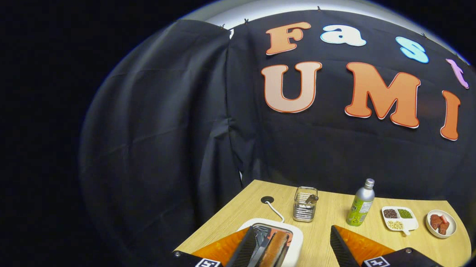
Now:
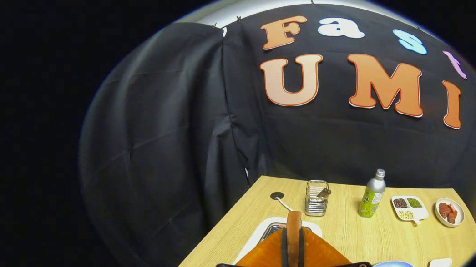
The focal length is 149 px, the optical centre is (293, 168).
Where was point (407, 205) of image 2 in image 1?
[397, 216]
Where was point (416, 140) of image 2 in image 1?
[410, 150]
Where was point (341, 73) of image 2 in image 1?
[339, 82]
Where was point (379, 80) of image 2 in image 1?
[376, 90]
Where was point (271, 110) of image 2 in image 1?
[269, 116]
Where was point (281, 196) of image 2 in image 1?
[271, 200]
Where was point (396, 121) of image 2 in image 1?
[391, 132]
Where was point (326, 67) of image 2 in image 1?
[325, 75]
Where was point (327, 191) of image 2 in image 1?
[315, 198]
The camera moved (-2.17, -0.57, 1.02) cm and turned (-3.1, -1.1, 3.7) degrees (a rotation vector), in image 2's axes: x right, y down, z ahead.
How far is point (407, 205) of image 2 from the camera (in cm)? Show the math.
Same point in image 1: (397, 216)
Lens distortion: too large to triangulate
Estimated depth ~ 44.4 cm
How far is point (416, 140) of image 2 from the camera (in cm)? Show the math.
Same point in image 1: (410, 150)
Lens distortion: too large to triangulate
Estimated depth ~ 50.0 cm
